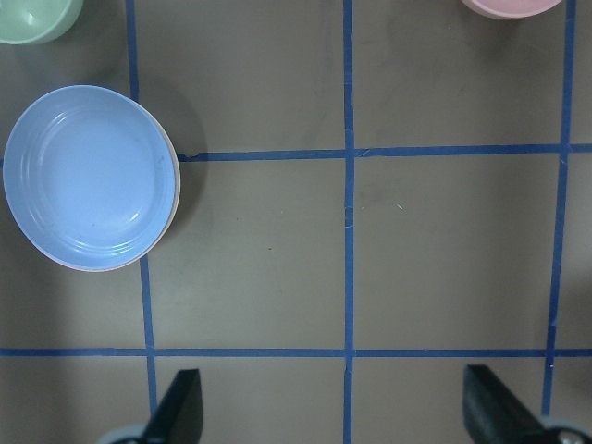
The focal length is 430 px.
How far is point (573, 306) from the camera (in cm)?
49.3
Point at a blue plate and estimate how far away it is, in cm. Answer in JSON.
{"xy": [91, 166], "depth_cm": 49.9}
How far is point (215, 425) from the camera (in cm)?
54.0
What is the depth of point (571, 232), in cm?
48.2
